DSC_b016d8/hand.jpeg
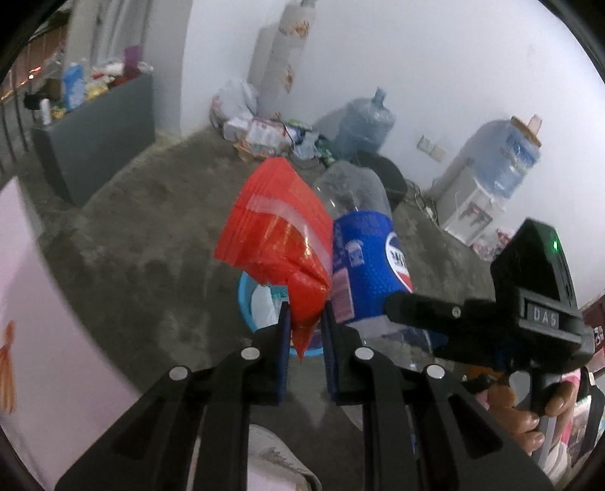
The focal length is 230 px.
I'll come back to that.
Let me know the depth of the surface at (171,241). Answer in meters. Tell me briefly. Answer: The depth is 0.668 metres.
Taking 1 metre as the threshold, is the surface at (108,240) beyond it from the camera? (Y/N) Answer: N
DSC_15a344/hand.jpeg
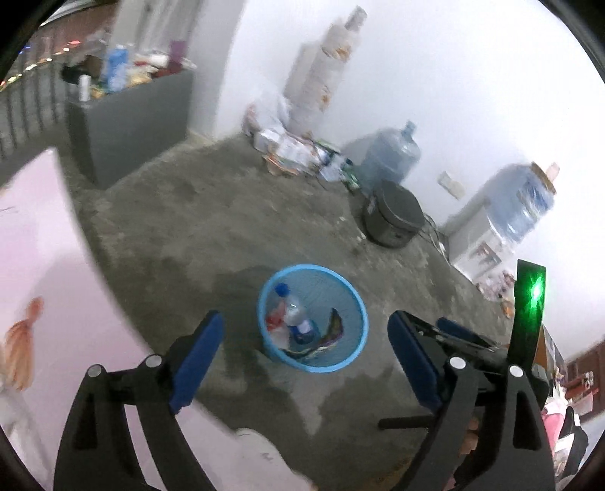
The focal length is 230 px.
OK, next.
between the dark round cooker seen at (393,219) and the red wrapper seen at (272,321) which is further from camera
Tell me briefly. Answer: The farther one is the dark round cooker.
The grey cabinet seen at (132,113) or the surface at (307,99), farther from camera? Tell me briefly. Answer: The surface at (307,99) is further.
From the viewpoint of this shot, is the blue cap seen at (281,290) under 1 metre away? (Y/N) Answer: Y
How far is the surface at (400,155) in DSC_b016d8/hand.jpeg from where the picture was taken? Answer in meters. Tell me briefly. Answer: 1.188 metres.
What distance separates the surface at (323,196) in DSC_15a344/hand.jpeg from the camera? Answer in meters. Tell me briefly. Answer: I'd estimate 1.078 metres.
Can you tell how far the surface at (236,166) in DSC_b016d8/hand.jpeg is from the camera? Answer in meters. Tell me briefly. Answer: The surface at (236,166) in DSC_b016d8/hand.jpeg sits about 0.957 metres away.
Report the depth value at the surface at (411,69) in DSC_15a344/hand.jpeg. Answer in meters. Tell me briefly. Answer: It's 0.803 metres away.
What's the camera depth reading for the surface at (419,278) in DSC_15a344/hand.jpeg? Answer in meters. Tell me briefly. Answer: Roughly 0.989 metres.
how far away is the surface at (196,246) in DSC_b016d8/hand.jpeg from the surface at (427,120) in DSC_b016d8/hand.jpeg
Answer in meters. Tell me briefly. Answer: I'd say 1.251 metres.
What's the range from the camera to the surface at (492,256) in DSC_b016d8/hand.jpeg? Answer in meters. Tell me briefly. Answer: Its depth is about 1.142 metres.
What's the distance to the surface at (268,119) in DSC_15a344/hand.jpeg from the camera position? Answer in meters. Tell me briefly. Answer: 1.135 metres from the camera.
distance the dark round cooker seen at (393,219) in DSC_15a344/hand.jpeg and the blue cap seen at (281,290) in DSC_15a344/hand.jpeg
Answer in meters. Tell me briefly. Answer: Just about 0.582 metres.
